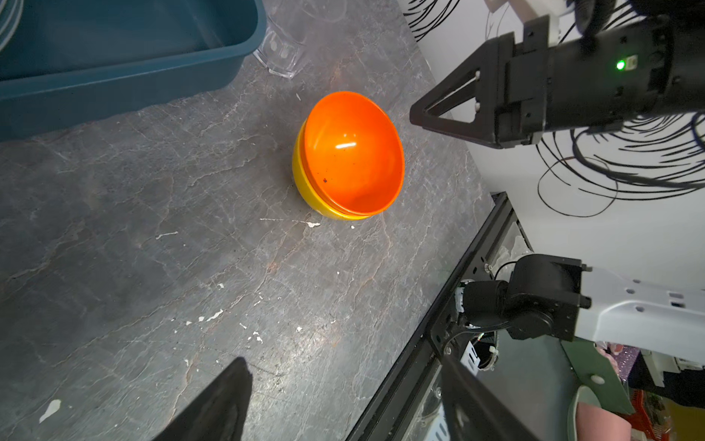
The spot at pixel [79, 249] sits 17 centimetres from the camera.
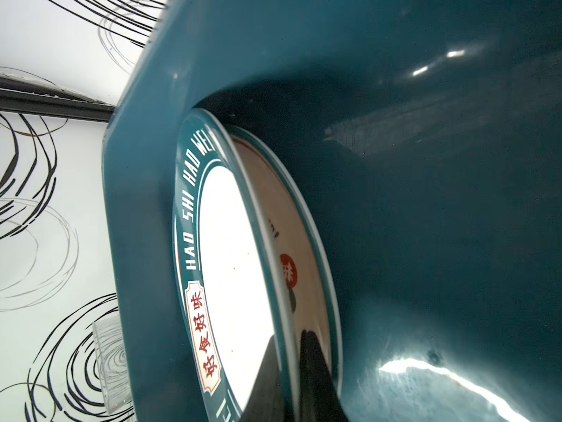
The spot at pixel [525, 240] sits 7 centimetres from the camera.
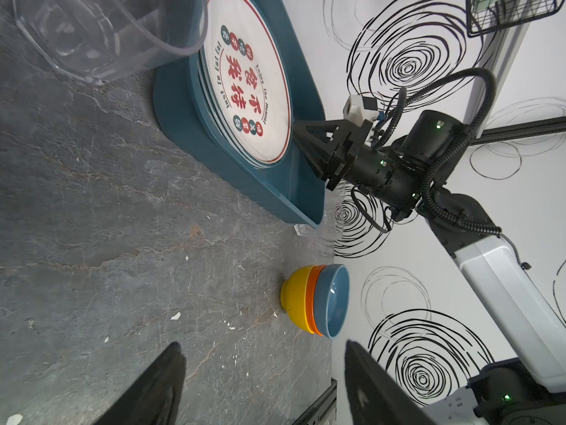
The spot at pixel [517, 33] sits 51 centimetres from the camera.
